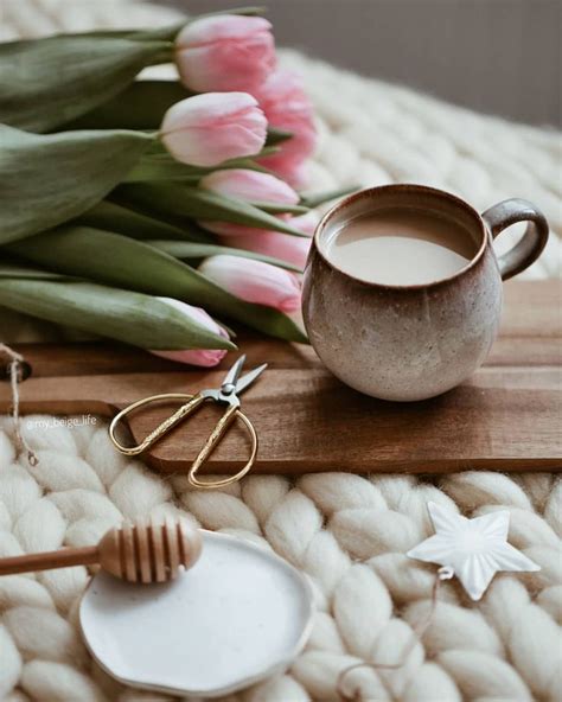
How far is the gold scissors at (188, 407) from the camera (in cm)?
69.2
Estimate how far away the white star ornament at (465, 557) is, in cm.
60.1
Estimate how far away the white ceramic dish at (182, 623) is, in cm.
56.3
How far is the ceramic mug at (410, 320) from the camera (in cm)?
65.7
